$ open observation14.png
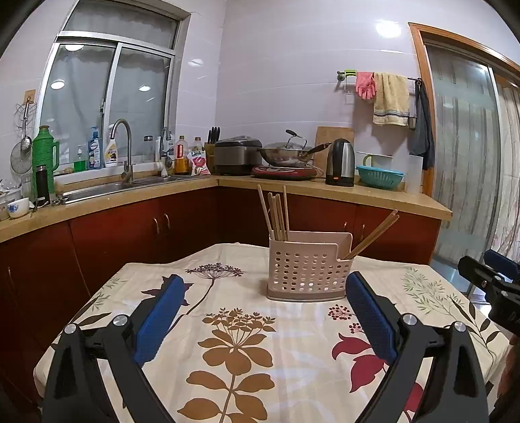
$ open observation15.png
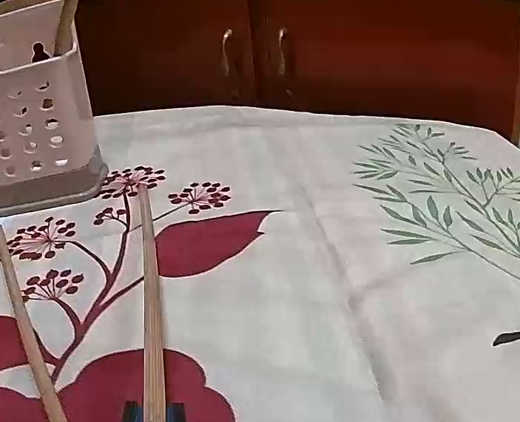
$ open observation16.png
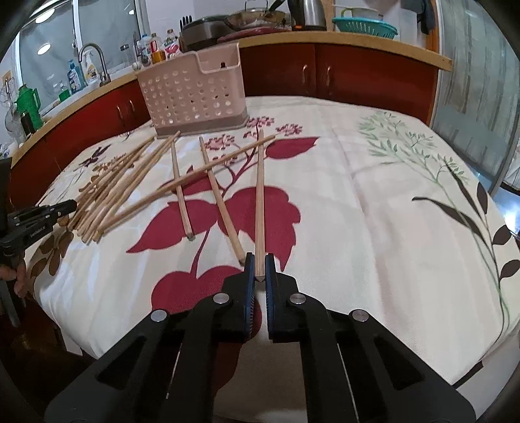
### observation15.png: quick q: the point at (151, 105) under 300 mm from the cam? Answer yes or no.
No

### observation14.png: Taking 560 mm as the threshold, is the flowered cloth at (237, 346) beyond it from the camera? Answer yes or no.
No

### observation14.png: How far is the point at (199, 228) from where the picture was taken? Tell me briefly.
The point at (199, 228) sits about 1035 mm away.

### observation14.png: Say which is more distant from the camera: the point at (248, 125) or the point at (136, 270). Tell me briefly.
I think the point at (248, 125).

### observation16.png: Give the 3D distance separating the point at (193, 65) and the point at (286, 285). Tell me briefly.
My estimate is 310 mm.

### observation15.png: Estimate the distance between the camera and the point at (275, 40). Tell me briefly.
Depth: 625 mm.

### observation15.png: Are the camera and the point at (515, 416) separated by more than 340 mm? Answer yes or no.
No

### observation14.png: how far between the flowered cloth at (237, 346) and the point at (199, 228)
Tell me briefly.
My estimate is 795 mm.

